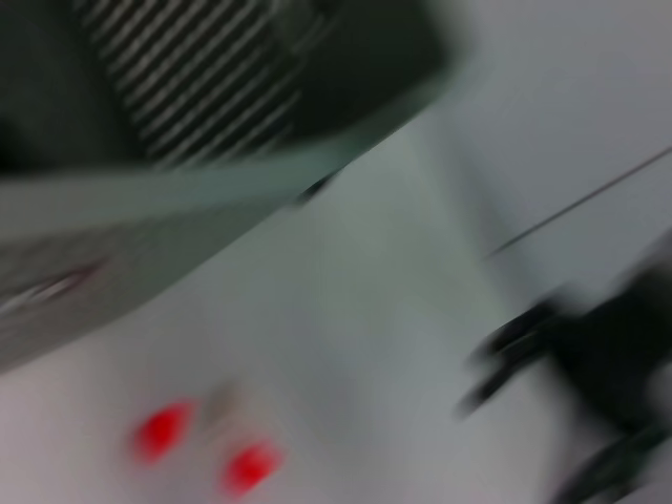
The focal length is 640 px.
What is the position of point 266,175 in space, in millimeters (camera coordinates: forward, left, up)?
(167, 16, 21)

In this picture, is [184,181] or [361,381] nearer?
[184,181]

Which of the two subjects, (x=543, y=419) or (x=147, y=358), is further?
(x=543, y=419)

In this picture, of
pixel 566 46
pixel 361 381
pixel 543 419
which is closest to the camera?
pixel 361 381

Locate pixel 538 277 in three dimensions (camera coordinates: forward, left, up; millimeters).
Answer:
(784, -255, -26)

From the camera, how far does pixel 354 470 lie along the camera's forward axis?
0.384 metres

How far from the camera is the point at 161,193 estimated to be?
13.3 centimetres

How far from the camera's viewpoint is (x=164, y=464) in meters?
0.289

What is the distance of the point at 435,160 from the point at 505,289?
6.26 inches

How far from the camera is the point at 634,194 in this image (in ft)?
2.428

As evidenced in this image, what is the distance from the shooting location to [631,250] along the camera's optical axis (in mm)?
761

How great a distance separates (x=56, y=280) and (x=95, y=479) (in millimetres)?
136

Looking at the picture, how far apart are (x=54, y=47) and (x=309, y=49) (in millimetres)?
143

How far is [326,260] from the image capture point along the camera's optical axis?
17.91 inches

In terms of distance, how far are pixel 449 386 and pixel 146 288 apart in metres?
0.317

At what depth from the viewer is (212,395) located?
1.072 ft

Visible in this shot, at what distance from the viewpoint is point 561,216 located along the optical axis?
786 millimetres

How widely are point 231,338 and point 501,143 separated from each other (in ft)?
1.792

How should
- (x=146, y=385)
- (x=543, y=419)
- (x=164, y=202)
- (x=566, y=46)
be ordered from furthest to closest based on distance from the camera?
1. (x=566, y=46)
2. (x=543, y=419)
3. (x=146, y=385)
4. (x=164, y=202)

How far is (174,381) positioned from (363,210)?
25.9 centimetres

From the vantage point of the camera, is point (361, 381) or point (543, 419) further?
point (543, 419)

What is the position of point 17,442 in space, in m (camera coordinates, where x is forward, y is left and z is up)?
(0.246, 0.119, -0.071)

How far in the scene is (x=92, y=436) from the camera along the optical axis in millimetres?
270
